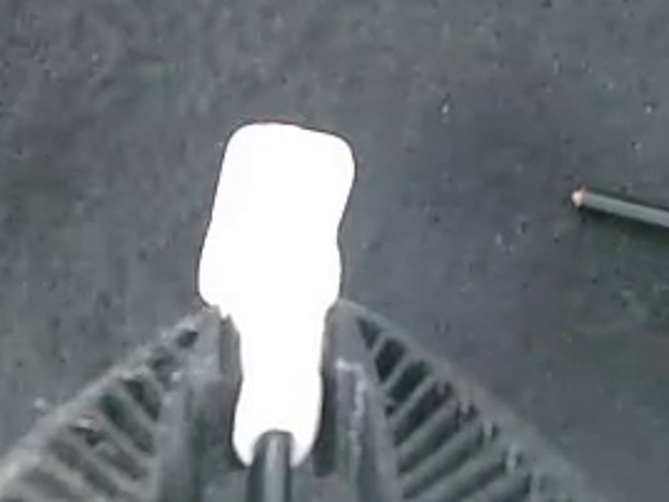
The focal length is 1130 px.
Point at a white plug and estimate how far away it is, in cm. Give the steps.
Pixel: (273, 238)
Edge pixels: (199, 282), (332, 303)
Span in pixels = √((332 − 199)² + (303 − 282)²) = 135 px
Real span ≈ 1.7 cm
Depth = focal length × real span / span in pixels = 1130 × 1.7 / 135 = 14.2 cm
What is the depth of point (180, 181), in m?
0.181
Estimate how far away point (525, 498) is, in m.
0.100
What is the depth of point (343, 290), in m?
0.180
